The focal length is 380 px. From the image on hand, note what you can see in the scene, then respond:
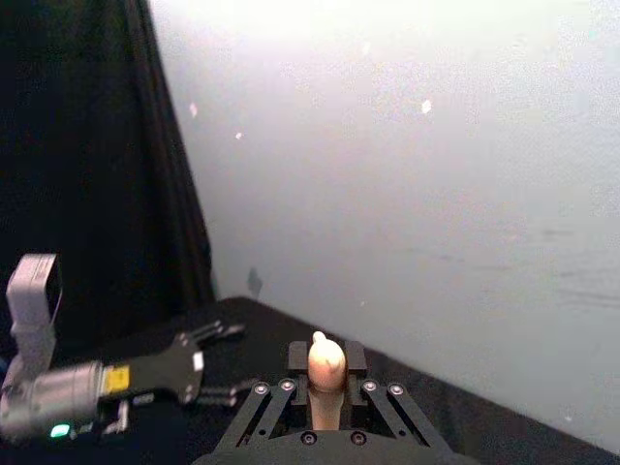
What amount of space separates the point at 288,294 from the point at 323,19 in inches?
19.32

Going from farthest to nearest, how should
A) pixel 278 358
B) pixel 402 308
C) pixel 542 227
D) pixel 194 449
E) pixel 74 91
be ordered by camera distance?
1. pixel 74 91
2. pixel 278 358
3. pixel 402 308
4. pixel 194 449
5. pixel 542 227

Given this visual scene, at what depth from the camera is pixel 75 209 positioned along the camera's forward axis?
34.56 inches

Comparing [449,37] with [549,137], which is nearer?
[549,137]

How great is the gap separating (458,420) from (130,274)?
2.707ft

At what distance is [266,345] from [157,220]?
50.2 centimetres

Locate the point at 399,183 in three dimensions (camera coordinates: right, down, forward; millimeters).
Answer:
(118, -64, 492)

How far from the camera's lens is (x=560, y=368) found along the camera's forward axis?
39.8 centimetres

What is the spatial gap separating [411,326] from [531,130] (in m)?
0.303

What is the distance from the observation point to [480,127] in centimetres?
39.4

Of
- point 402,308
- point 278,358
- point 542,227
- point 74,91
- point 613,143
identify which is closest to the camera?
point 613,143

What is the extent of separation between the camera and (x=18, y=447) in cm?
50.2

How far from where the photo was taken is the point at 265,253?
0.799 metres

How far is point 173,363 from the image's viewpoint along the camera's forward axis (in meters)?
0.387

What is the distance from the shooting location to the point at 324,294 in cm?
68.1

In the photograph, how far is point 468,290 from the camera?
0.456m

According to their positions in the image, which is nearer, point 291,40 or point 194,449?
point 194,449

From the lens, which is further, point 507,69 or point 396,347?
point 396,347

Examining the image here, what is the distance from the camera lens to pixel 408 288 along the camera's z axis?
527mm

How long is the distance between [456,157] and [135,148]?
0.797 metres

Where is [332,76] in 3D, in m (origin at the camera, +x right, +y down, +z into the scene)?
(0.034, -0.218, 0.528)

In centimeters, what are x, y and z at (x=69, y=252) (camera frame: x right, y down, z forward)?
(-55.5, 4.5, 88.0)

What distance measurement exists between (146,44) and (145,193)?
1.172ft
